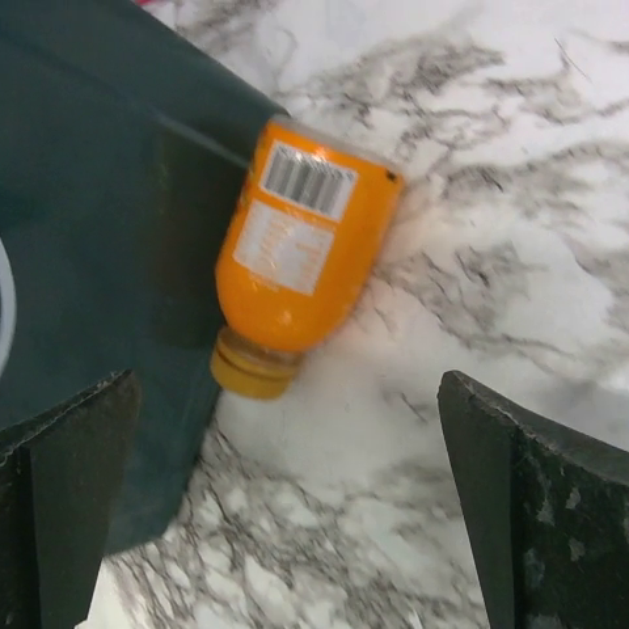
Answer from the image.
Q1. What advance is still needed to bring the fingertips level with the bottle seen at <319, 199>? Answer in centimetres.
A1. approx. 7.5cm

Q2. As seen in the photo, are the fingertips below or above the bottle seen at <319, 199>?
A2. below

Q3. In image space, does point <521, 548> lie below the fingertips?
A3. yes

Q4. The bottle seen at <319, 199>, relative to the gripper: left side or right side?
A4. right

